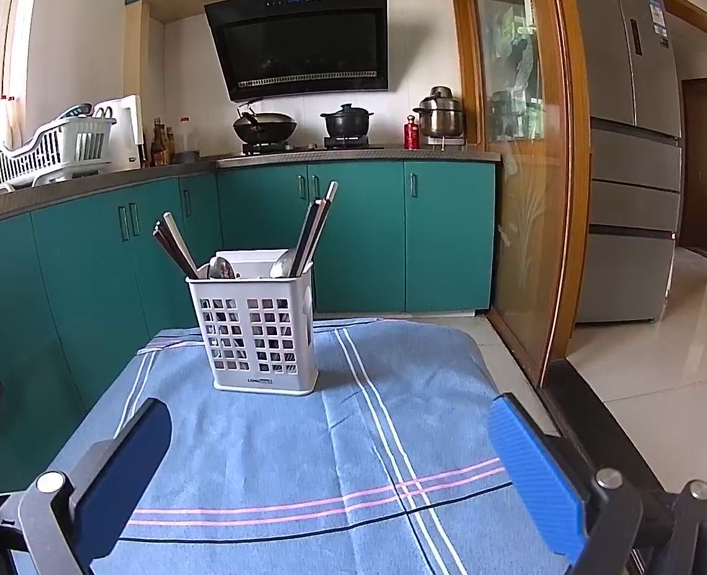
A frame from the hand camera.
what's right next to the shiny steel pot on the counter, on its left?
a red bottle-like container is just to the left of the steel pot.
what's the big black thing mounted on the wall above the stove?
it's a range hood.
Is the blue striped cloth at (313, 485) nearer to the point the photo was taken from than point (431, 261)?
yes
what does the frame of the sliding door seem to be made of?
the door frame looks like it's made of wood.
